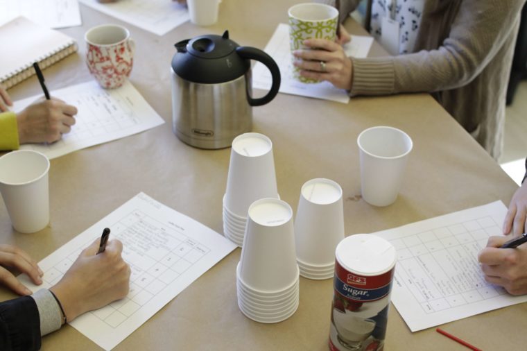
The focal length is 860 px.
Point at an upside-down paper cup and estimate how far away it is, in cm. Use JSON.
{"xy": [318, 227], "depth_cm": 115.0}
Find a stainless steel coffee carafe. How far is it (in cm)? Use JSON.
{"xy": [215, 90], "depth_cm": 134.5}
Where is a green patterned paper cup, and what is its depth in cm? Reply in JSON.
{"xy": [310, 28], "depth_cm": 149.6}
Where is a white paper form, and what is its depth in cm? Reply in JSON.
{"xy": [97, 116], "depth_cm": 147.3}
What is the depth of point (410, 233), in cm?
125.1
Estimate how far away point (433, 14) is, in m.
1.612
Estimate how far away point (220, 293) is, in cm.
117.1
